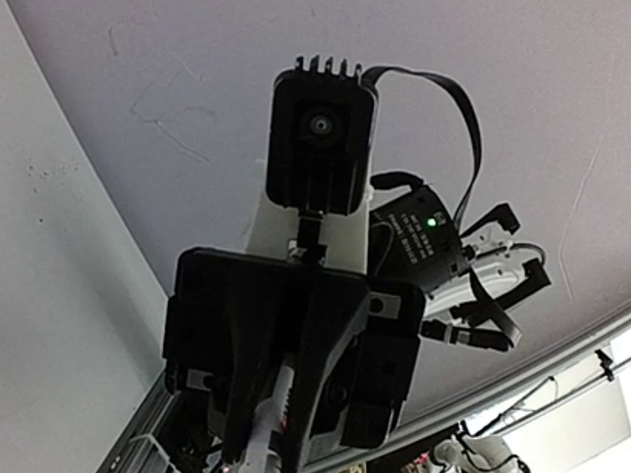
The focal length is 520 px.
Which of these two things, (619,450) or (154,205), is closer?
(154,205)

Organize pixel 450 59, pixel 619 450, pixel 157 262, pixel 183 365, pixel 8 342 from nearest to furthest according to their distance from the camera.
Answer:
1. pixel 183 365
2. pixel 8 342
3. pixel 450 59
4. pixel 157 262
5. pixel 619 450

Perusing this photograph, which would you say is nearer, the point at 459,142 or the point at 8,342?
the point at 8,342

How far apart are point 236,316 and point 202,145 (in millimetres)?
598

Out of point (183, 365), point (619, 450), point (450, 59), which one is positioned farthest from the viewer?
point (619, 450)

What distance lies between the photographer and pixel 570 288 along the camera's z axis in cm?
73.8

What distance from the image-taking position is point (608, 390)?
3932 millimetres

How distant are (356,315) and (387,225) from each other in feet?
0.38

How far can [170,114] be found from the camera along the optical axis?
72.5 cm

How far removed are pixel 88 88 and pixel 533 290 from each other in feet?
2.18

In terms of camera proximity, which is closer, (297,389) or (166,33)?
(297,389)

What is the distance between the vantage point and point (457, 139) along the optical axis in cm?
69.8

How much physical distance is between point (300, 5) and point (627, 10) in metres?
0.50

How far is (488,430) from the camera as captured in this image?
8.351ft

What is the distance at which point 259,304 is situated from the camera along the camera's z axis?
0.18m

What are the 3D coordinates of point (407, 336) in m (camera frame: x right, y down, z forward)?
(0.037, 0.040, 0.206)

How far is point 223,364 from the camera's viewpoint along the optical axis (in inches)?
8.09

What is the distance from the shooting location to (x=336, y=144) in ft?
0.59

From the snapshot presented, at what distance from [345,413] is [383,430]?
0.067 feet

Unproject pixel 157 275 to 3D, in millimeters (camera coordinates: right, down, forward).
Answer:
(-235, 57, 755)

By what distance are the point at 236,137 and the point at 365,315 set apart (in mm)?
585

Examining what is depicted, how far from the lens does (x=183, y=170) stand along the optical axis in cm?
73.5

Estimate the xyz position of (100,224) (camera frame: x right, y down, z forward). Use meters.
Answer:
(-0.283, -0.017, 0.653)
